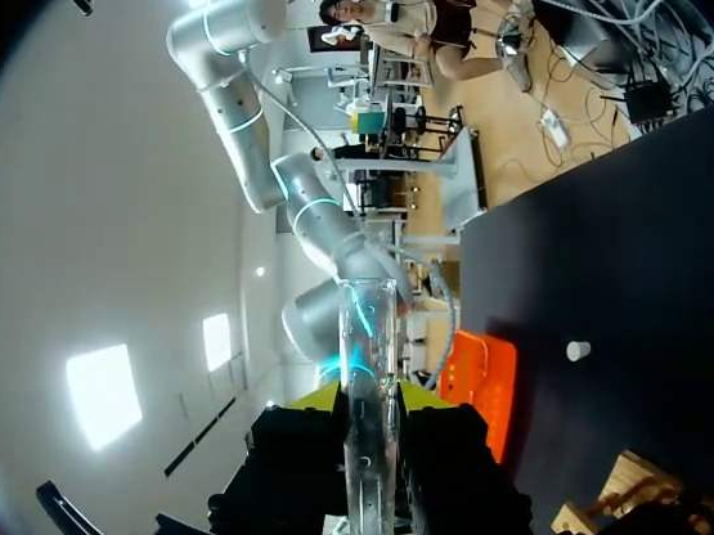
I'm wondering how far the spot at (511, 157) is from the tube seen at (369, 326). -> Best guess: 6.0 ft.
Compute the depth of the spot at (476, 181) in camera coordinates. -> Estimated at 6.1 ft.
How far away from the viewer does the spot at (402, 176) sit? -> The spot at (402, 176) sits about 15.3 ft away.
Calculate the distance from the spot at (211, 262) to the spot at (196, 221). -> The distance is about 1.8 ft.
